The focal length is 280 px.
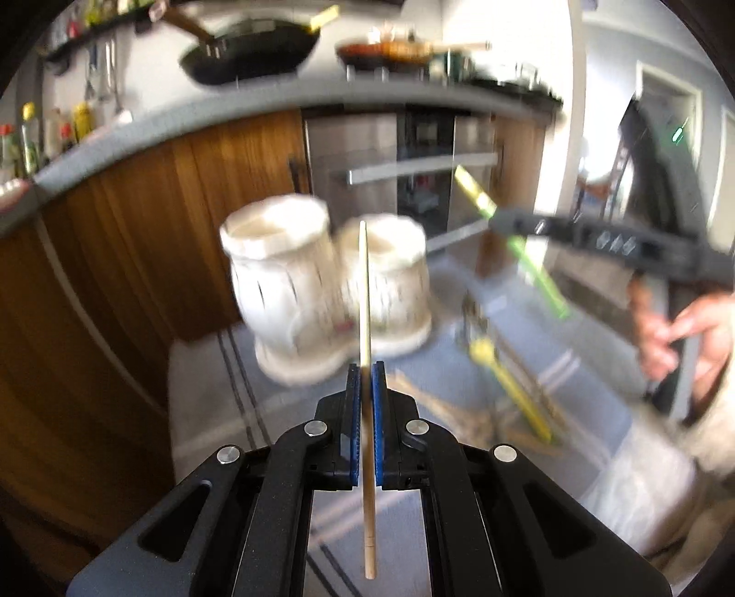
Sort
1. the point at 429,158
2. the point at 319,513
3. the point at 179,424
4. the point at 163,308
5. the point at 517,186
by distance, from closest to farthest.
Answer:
1. the point at 319,513
2. the point at 179,424
3. the point at 163,308
4. the point at 429,158
5. the point at 517,186

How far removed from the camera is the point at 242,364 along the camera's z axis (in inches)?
11.16

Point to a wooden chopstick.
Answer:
[367,294]

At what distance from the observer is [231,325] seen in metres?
0.51

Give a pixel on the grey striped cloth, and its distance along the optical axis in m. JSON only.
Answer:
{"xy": [215, 367], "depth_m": 0.280}

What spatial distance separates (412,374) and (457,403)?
5.4cm

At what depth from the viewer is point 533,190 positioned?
0.98 m

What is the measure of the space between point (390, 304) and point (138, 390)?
1.818ft

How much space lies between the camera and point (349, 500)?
0.18 meters

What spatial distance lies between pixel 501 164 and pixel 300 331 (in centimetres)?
86.4

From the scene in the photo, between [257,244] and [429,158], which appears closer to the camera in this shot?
[257,244]

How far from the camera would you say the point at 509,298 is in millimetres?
356

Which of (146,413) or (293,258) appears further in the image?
(146,413)

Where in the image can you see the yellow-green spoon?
[534,258]

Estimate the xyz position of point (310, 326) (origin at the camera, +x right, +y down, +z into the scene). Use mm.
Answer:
(-43, 17, 211)

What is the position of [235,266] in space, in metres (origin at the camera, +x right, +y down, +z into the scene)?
(-0.096, -0.027, 0.189)

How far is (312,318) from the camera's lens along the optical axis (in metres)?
0.21

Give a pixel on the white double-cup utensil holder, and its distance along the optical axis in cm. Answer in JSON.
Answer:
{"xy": [293, 279], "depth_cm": 18.8}

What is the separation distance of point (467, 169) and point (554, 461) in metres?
0.72

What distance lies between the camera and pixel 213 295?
45.5 cm

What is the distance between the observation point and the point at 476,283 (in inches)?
15.16
